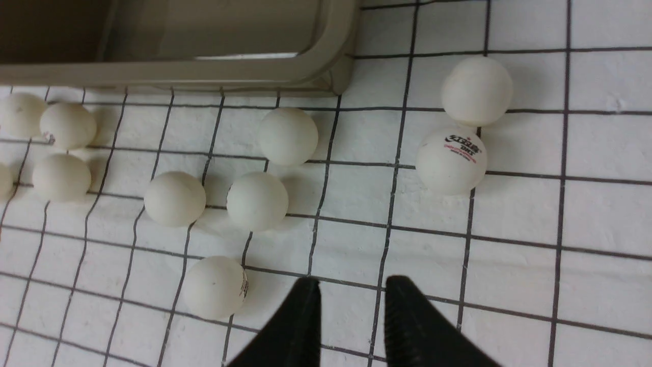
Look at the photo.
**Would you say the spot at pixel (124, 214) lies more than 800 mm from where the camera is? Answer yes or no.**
No

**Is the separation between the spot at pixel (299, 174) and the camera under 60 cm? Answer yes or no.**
Yes

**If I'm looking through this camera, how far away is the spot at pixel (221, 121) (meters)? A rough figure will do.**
0.35

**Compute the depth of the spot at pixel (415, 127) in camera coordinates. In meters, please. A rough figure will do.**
0.30

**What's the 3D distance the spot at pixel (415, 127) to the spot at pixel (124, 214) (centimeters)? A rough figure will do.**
23

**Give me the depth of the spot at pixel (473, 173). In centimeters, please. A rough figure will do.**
25

